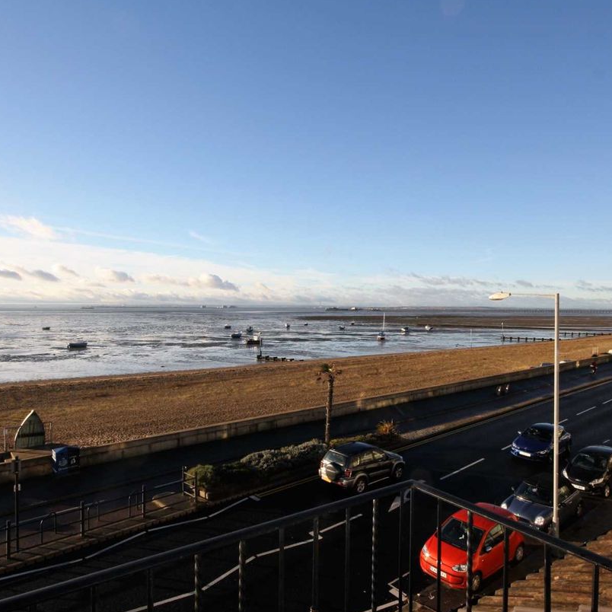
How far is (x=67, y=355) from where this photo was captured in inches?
2789

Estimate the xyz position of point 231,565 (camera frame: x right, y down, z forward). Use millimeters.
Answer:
(-1941, 6717, 12465)

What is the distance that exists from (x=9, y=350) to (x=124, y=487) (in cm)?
7162

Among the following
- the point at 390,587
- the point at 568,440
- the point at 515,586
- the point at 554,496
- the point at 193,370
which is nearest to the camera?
the point at 515,586

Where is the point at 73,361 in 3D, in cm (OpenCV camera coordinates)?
(-3063, 745, 6358)

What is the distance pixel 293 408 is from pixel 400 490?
29.4 metres

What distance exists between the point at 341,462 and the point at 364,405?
43.4 feet

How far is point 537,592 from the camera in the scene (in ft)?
28.4

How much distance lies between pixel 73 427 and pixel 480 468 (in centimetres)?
2266

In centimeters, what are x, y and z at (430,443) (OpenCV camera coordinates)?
(627, 697, 2457)

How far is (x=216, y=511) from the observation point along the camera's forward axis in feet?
53.7

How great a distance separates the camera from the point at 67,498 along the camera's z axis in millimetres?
16950

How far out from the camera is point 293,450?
20667 mm

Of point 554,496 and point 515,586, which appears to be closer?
point 515,586

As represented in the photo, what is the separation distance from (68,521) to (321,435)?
43.8ft

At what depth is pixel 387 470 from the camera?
63.1 ft

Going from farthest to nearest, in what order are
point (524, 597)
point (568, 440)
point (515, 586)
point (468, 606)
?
point (568, 440), point (515, 586), point (524, 597), point (468, 606)

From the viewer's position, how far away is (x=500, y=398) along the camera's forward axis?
35826 millimetres

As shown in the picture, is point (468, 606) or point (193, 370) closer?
point (468, 606)

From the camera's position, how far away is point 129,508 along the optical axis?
15.6 m

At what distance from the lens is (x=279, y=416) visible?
26.9m

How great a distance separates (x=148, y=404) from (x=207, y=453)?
576 inches

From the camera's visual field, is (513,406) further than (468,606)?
Yes
